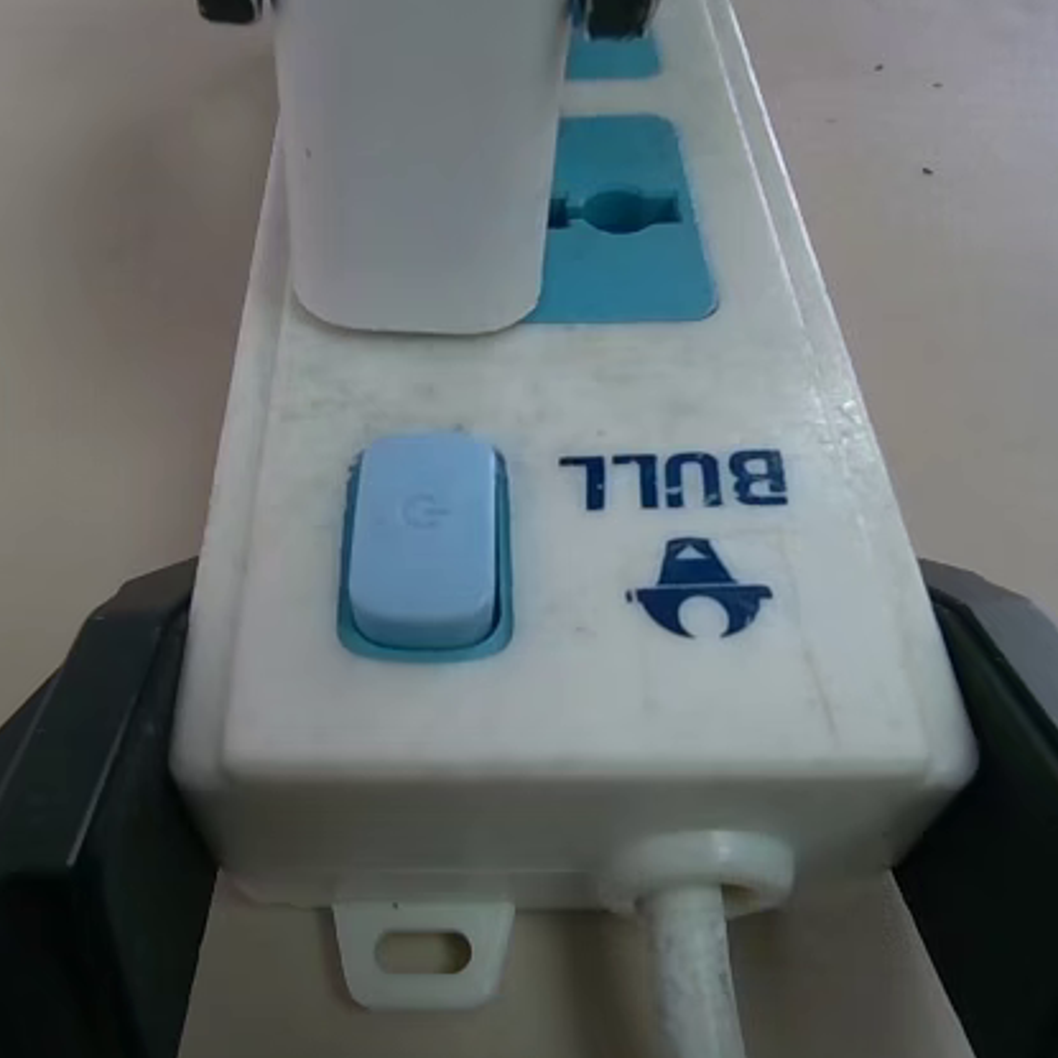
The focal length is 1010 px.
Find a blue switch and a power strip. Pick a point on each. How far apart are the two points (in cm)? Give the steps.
Blue switch: pixel (421, 549), depth ≈ 7.6 cm
Power strip: pixel (778, 656), depth ≈ 7.4 cm
Offset across the image ≈ 2.7 cm
Depth offset = 7.6 - 7.4 = 0.2 cm
Total distance = √(offset across the image² + depth offset²) = √(2.7² + 0.2²) = 2.7 cm
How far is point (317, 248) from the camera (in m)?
0.089
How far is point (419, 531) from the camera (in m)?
0.077
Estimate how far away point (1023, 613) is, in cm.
7.6
